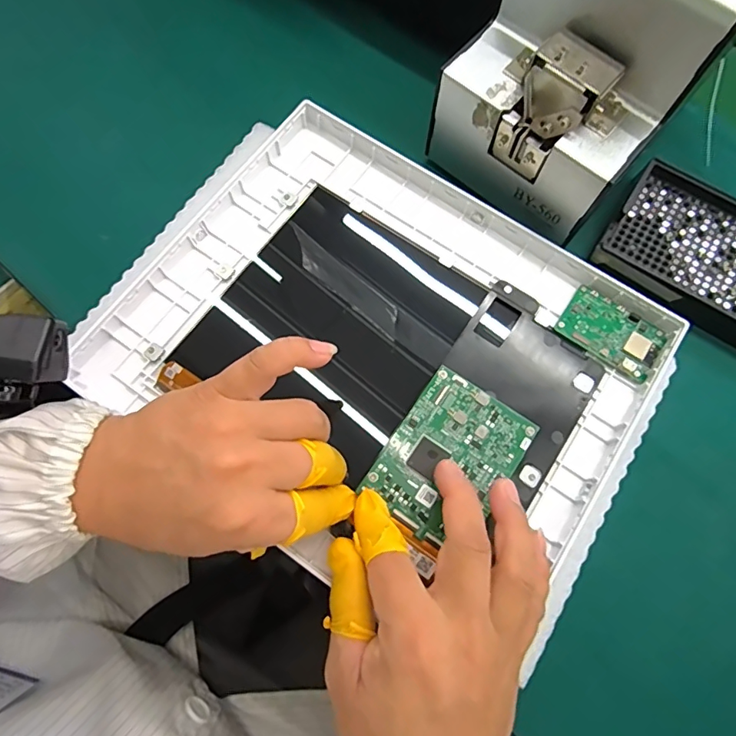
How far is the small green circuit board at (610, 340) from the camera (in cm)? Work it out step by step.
Endpoints: (567, 305), (655, 361)
Physical size ≈ 6.8 cm
Size in pixels = sqrt((655 - 567)^2 + (361 - 305)^2) = 104 px
Focal length ≈ 480 px
Distance = focal length * physical size / size in pixels = 480 * 6.8 / 104 = 31.4 cm
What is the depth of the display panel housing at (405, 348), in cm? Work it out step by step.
Endpoints: (168, 226), (610, 506)
Physical size ≈ 33.2 cm
Size in pixels = sqrt((610 - 168)^2 + (506 - 226)^2) = 523 px
Distance = focal length * physical size / size in pixels = 480 * 33.2 / 523 = 30.5 cm
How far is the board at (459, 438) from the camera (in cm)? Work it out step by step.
Endpoints: (504, 403), (416, 538)
Physical size ≈ 9.4 cm
Size in pixels = sqrt((504 - 416)^2 + (538 - 403)^2) = 161 px
Distance = focal length * physical size / size in pixels = 480 * 9.4 / 161 = 28.0 cm
